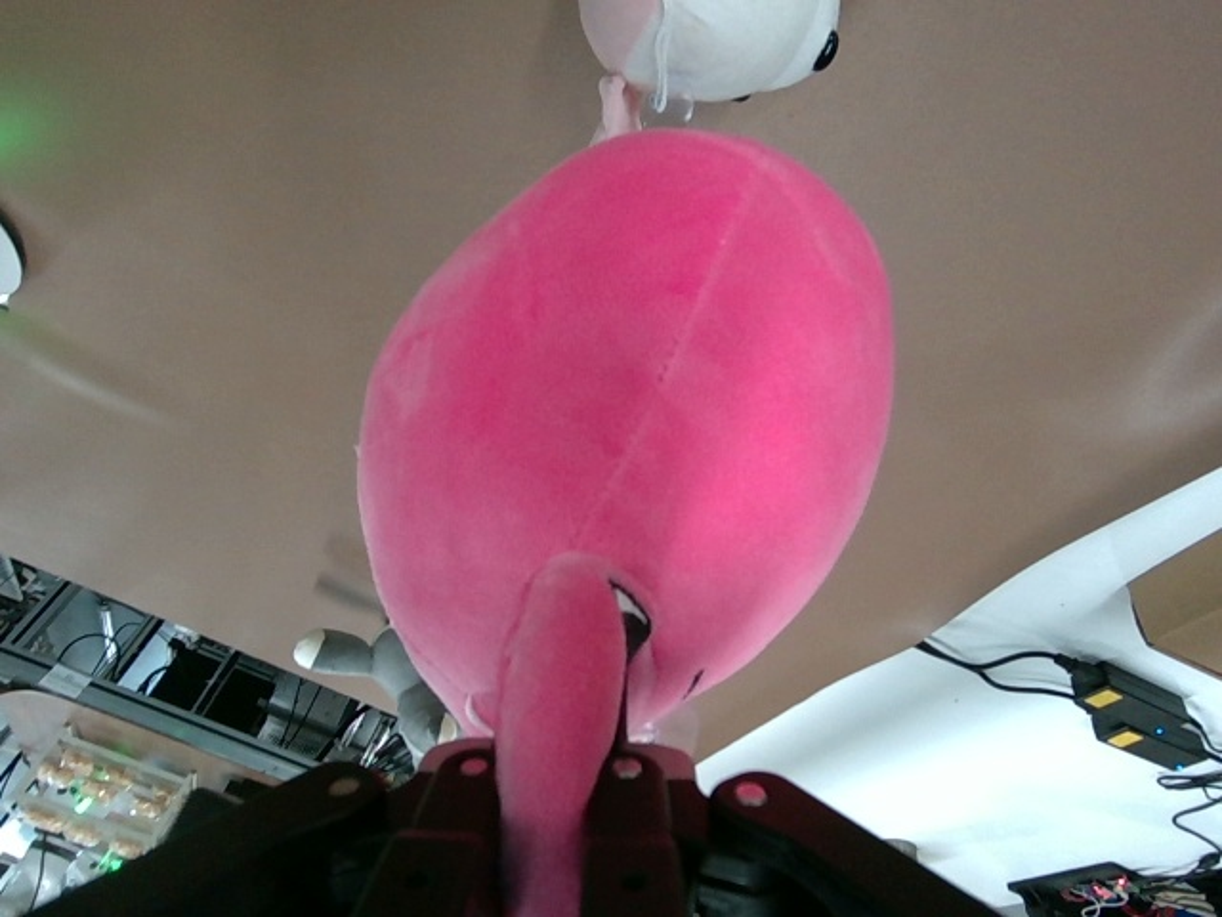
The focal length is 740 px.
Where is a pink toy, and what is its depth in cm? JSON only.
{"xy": [631, 400], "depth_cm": 14.2}
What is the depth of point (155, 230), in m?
0.58
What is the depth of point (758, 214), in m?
0.16
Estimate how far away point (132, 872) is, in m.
0.10
